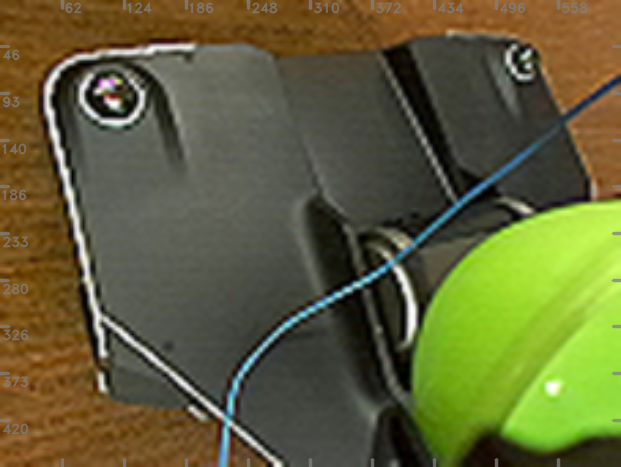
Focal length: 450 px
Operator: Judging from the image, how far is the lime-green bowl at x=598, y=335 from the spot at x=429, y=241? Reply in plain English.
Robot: Roughly 25.6cm.
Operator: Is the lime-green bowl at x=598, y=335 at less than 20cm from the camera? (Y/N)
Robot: Y
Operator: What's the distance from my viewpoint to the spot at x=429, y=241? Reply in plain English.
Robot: About 39.1cm.
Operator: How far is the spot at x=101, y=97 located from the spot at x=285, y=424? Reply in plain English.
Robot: Roughly 33.9cm in a straight line.
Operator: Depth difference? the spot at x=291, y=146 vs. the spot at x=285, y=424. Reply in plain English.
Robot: It's 8.6cm farther away.
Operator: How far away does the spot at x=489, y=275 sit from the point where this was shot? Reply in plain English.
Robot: Close to 12.6cm.
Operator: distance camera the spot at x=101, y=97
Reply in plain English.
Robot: It's roughly 42.5cm from the lens.
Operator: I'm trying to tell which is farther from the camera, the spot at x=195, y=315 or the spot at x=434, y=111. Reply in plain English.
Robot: That would be the spot at x=434, y=111.
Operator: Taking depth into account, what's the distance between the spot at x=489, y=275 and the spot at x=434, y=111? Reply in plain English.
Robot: 48.9cm or so.
